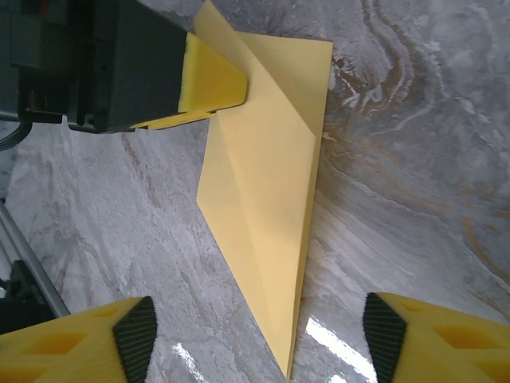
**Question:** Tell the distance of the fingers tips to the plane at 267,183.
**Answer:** The gap is 9.6 cm.

